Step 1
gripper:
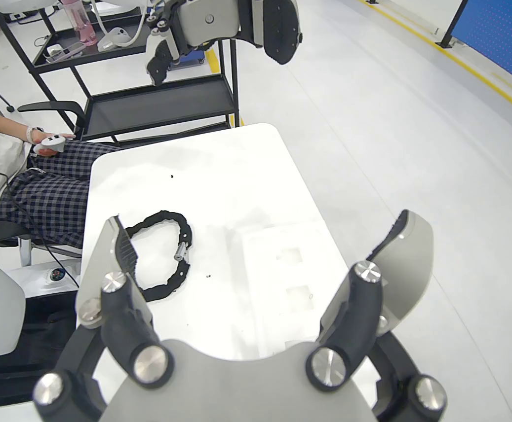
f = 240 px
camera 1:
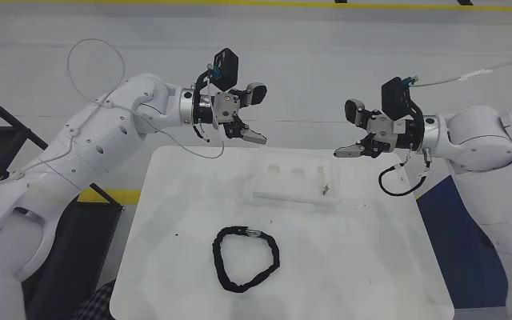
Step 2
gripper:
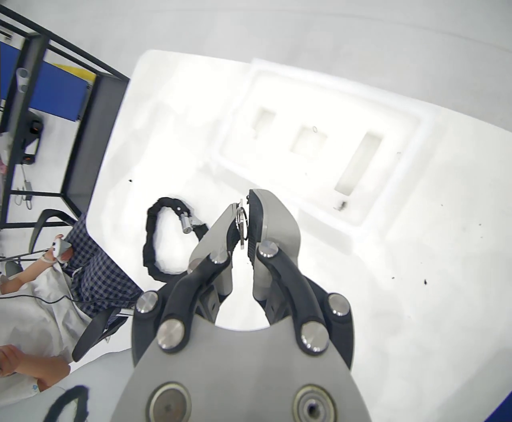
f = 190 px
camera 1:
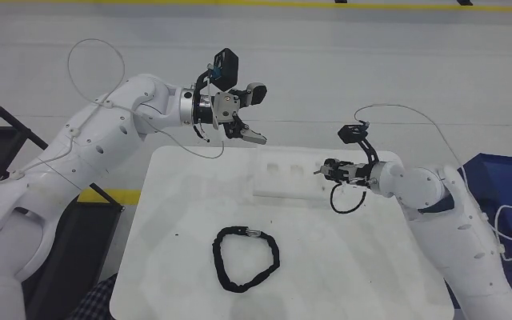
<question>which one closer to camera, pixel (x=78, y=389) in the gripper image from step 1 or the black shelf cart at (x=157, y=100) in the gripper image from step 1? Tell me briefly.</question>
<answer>Should be pixel (x=78, y=389) in the gripper image from step 1.</answer>
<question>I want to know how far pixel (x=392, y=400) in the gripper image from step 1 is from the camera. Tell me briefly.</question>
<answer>That's 7cm.</answer>
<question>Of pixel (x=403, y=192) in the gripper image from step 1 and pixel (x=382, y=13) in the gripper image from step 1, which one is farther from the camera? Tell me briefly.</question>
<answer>It would be pixel (x=382, y=13) in the gripper image from step 1.</answer>
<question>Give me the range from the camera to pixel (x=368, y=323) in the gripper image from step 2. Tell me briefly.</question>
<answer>29cm, roughly.</answer>
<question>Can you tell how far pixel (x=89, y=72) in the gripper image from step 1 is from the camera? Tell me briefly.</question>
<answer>Close to 204cm.</answer>
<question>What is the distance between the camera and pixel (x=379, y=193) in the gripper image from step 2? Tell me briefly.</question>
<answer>I'd say 27cm.</answer>
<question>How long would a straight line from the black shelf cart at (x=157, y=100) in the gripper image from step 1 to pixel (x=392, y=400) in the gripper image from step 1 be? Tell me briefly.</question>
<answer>My estimate is 139cm.</answer>
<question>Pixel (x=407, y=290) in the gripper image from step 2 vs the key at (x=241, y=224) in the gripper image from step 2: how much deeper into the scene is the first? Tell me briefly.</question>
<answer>Pixel (x=407, y=290) in the gripper image from step 2 sits 17cm further back.</answer>
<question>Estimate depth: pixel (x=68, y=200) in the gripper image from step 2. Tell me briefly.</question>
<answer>The camera is 108cm from pixel (x=68, y=200) in the gripper image from step 2.</answer>
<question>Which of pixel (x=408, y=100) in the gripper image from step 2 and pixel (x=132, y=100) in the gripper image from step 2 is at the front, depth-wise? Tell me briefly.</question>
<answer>Closer: pixel (x=408, y=100) in the gripper image from step 2</answer>
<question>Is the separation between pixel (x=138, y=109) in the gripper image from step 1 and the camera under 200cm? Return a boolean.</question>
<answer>true</answer>
